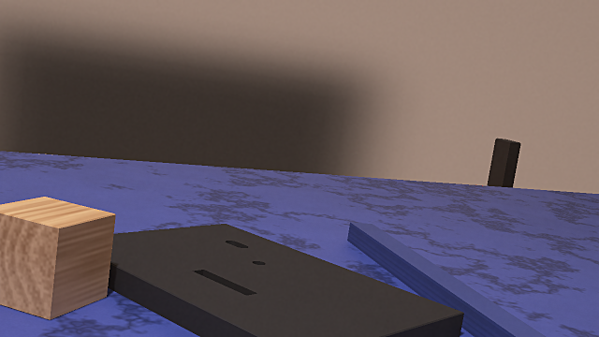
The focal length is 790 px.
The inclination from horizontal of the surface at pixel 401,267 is 90°.
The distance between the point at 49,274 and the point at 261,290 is 9.1 centimeters.
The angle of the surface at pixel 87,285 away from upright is 0°.
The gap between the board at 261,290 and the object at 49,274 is 0.8 centimeters.
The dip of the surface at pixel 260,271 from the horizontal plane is 0°.
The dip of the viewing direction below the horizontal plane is 8°.
